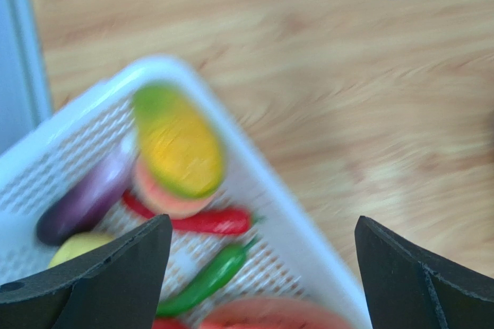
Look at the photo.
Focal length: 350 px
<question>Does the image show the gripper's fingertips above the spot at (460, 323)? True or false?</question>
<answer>True</answer>
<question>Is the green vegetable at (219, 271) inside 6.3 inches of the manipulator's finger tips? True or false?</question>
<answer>False</answer>
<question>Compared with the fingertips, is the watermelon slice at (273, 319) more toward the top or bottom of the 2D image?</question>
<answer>Bottom</answer>
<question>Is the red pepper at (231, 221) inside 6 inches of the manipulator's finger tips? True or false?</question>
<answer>False</answer>
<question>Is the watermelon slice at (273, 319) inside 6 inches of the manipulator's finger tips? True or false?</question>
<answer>False</answer>
